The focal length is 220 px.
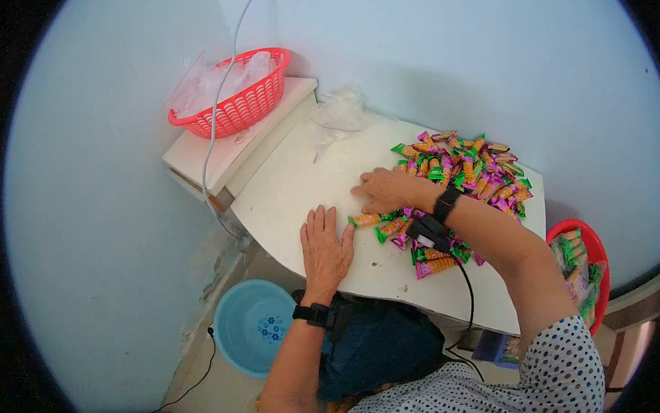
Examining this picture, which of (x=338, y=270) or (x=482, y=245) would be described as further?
(x=338, y=270)

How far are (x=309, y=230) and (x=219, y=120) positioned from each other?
308 mm

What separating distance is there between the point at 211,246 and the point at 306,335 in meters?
0.76

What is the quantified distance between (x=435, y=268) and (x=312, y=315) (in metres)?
0.23

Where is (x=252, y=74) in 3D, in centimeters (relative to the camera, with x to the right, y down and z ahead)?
(-19.9, -32.5, 45.8)

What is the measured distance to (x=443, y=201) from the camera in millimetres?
286

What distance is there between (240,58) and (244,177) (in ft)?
1.31

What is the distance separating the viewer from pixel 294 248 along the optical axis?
431 mm

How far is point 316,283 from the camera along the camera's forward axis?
347 mm

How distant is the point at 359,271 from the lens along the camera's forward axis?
1.275ft

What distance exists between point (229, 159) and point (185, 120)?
14.6cm

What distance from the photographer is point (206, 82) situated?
420 mm

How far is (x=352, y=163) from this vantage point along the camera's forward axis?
0.51 meters

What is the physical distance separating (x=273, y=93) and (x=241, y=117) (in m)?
0.09

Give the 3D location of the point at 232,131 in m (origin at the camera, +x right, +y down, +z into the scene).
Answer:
(-0.233, -0.175, 0.471)

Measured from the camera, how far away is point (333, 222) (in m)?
0.41

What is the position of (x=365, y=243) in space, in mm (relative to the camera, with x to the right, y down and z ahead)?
(66, 71, 411)

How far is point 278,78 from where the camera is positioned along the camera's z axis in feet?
1.46

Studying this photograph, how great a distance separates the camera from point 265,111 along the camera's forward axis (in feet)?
1.57
